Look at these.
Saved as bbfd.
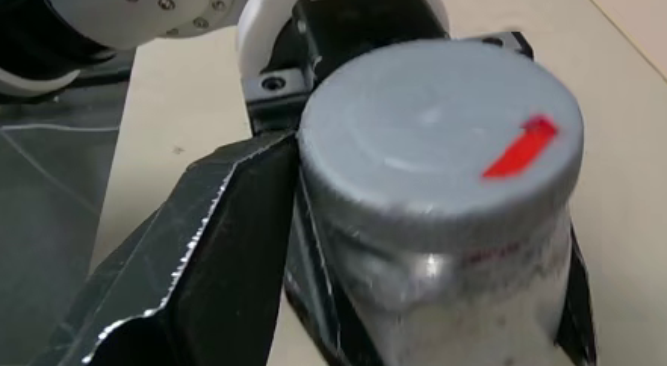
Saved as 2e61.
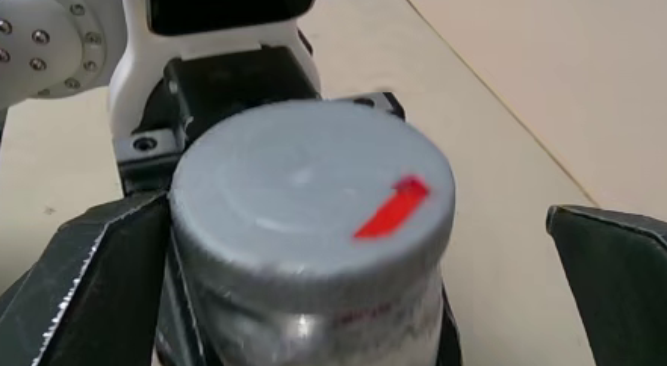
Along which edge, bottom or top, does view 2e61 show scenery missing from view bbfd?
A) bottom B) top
B
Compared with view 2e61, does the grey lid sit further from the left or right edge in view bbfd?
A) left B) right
A
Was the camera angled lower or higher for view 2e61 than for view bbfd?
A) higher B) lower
A
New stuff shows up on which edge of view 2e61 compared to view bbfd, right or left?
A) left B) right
B
